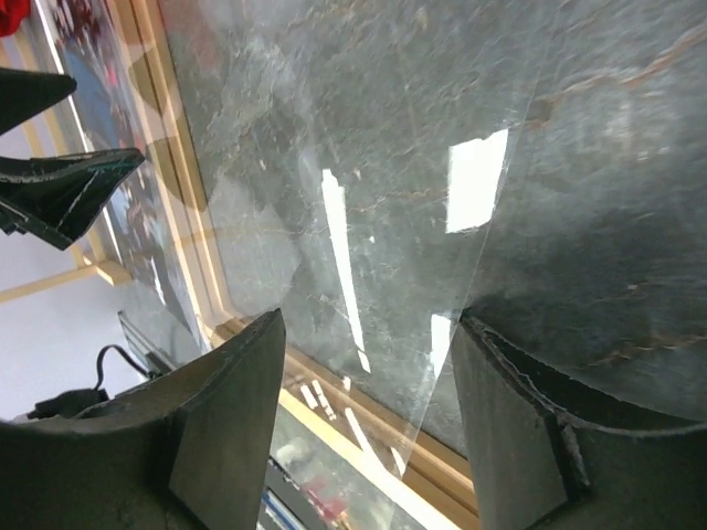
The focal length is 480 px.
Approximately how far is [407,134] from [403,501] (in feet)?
0.463

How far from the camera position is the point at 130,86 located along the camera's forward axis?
1.084ft

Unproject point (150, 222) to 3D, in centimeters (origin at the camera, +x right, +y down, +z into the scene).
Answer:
(-17.6, -3.7, 42.1)

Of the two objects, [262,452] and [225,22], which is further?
[225,22]

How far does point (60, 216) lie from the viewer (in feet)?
1.057

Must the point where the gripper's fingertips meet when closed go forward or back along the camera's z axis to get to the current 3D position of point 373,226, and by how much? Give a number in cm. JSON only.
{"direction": "forward", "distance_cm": 2.2}

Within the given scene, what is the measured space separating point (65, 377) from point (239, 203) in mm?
749

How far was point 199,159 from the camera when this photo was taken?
0.290 metres

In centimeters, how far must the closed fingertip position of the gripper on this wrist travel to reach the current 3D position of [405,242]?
3.0

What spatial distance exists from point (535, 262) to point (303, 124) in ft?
0.352

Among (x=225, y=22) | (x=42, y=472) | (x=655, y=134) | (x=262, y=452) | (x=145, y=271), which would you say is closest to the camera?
(x=42, y=472)

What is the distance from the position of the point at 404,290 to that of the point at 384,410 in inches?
2.57

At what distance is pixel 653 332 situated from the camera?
0.102 meters

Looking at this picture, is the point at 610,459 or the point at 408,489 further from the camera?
the point at 408,489

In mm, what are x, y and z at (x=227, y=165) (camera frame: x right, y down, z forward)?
(-67, -53, 257)

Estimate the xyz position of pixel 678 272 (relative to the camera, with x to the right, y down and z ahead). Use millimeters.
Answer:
(66, 1, 94)

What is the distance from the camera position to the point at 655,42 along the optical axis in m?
0.085

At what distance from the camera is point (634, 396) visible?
0.110m

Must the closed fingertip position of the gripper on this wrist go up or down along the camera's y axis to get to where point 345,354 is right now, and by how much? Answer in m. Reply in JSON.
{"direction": "down", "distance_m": 0.024}

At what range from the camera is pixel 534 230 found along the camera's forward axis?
0.390 feet

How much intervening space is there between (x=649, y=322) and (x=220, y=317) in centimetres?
29.2

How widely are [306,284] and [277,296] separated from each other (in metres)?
0.038

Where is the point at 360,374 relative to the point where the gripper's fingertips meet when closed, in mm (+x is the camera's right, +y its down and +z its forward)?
(-1, 32, 65)

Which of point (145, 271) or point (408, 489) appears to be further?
point (145, 271)

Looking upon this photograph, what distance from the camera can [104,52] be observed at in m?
0.362

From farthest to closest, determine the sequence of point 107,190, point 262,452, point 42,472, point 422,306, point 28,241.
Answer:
point 28,241 → point 107,190 → point 422,306 → point 262,452 → point 42,472

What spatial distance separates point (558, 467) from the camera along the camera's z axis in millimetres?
63
